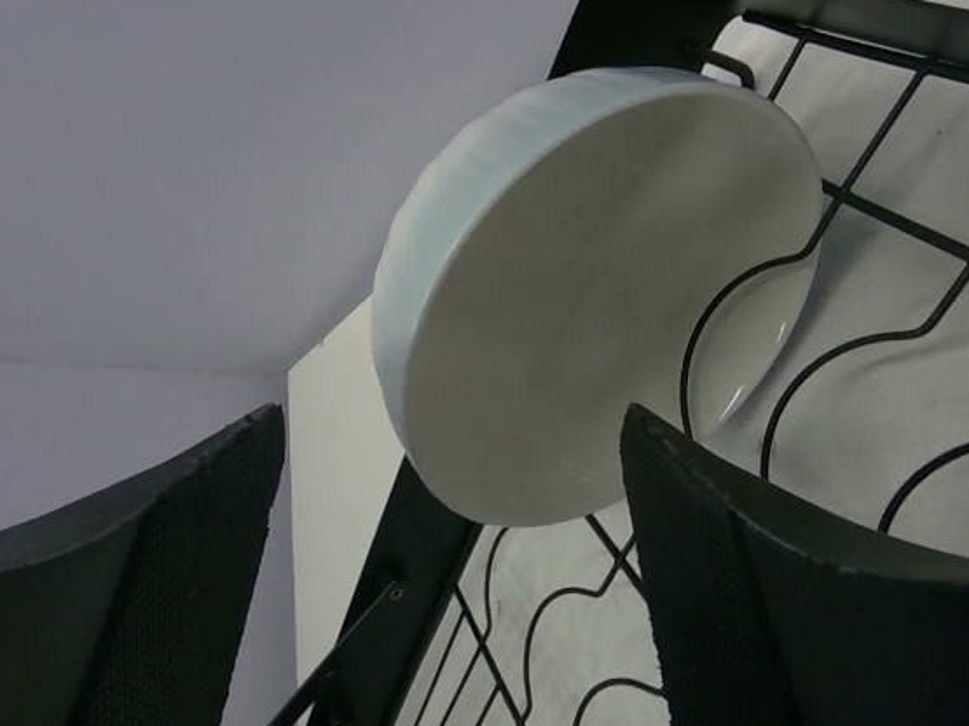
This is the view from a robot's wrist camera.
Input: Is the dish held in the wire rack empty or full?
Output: Empty
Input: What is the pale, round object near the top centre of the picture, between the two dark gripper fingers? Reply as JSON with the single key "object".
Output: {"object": "bowl"}
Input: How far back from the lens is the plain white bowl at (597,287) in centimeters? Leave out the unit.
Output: 16.5
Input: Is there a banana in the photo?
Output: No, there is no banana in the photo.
